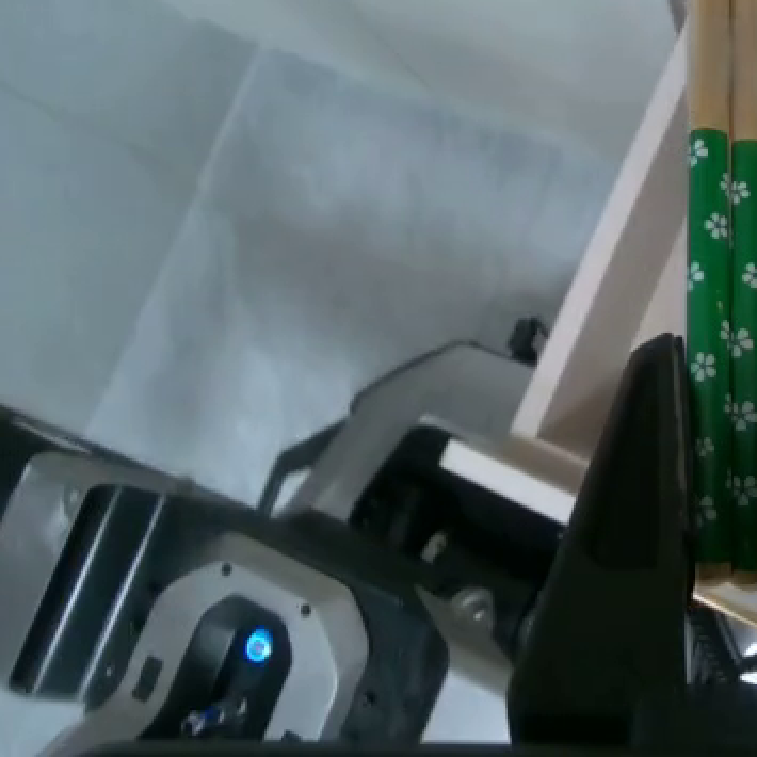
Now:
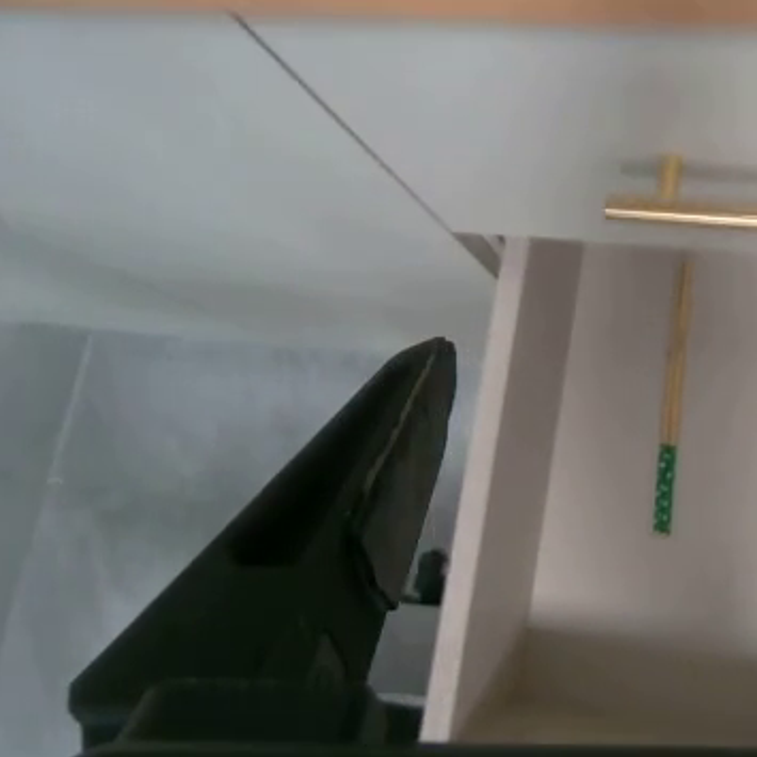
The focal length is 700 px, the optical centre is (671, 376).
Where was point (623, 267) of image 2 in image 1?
out of view
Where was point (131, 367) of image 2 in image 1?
[286, 95]
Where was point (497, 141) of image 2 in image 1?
out of view
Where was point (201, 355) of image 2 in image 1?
[351, 97]
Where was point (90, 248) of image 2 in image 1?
out of view
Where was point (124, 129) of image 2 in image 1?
out of view
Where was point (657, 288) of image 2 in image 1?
out of view
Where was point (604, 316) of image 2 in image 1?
out of view
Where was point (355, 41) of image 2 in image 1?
out of view
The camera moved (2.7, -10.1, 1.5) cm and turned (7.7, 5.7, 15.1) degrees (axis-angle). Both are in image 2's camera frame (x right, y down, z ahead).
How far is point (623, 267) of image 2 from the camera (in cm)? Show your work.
Same point in image 1: out of view, so can't triangulate
Depth ≈ 62.2 cm
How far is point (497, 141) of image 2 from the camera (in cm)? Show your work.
Same point in image 1: out of view, so can't triangulate
Depth ≈ 30.8 cm
